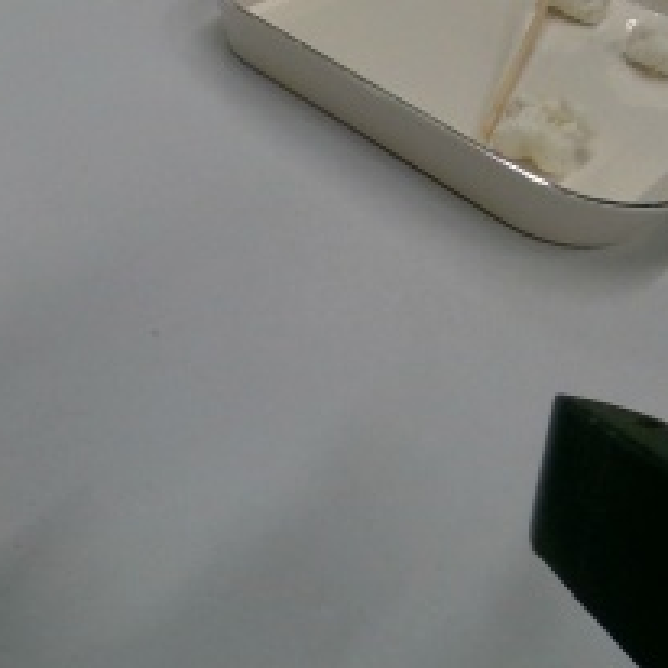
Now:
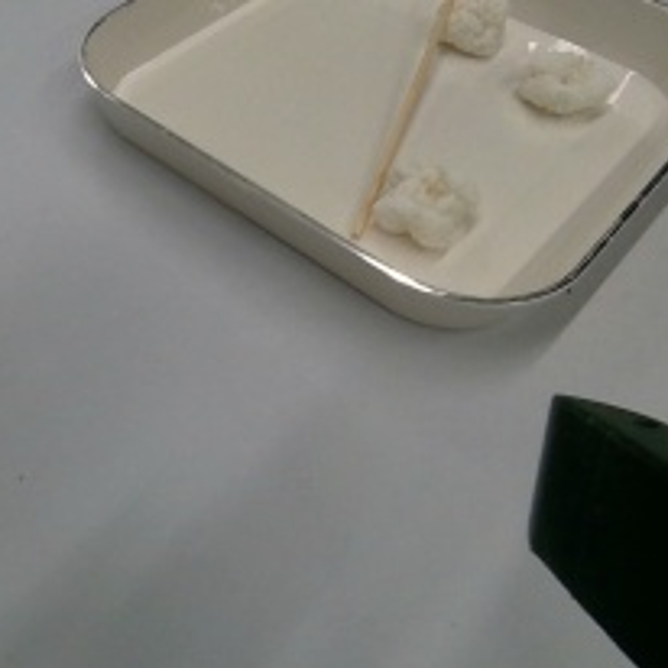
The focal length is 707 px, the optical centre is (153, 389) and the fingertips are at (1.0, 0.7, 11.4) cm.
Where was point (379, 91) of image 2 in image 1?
[491, 41]
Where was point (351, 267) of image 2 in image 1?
[481, 171]
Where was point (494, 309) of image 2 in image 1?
[626, 213]
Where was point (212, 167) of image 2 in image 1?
[345, 76]
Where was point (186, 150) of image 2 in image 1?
[319, 62]
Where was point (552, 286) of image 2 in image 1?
out of view
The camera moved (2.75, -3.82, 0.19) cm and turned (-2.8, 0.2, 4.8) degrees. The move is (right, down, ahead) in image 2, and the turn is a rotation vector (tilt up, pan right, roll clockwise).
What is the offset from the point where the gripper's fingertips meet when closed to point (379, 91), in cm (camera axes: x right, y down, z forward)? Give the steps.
Same point in image 1: (491, 41)
Lens distortion: small
Corrected for the turn = (491, 41) rotated by (2.8, -0.2, -4.8) degrees = (464, -30)
Shift in y = -30 - 91 = -121 px
Pixels from centre = -30 - 389 = -419 px
Depth = (focal length * move down - pixels from centre * move ahead) / shift = (707 * (-3.82) - (-419) * 0.19) / (-121) = (-2700.74 - (-79.61)) / (-121) = -2621.13 / (-121) = 21.7 cm
Right of the camera = (x - centre x) * depth / focal length = (379 - 153) * 21.7 / 707 = 6.9 cm
Down from the camera = (y - centre y) * depth / focal length = (91 - 389) * 21.7 / 707 = -9.1 cm
From the fingertips = (right, down, depth) - fingertips = (6.9, -9.1, 21.7) - (1.0, 0.7, 11.4) = (5.9, -9.8, 10.3) cm
Between the fingers? no
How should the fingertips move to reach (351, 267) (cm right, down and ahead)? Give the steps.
Same point in image 1: (481, 171)
Lens distortion: small
Corrected for the turn = (481, 171) rotated by (2.8, -0.2, -4.8) degrees = (463, 106)
Shift in y = 106 - 267 = -161 px
Pixels from centre = 106 - 389 = -283 px
Depth = (focal length * move down - pixels from centre * move ahead) / shift = (707 * (-3.82) - (-283) * 0.19) / (-161) = (-2700.74 - (-53.77)) / (-161) = -2646.97 / (-161) = 16.4 cm
Right of the camera = (x - centre x) * depth / focal length = (351 - 153) * 16.4 / 707 = 4.6 cm
Down from the camera = (y - centre y) * depth / focal length = (267 - 389) * 16.4 / 707 = -2.8 cm
From the fingertips = (right, down, depth) - fingertips = (4.6, -2.8, 16.4) - (1.0, 0.7, 11.4) = (3.6, -3.5, 5.0) cm
Between the fingers? no
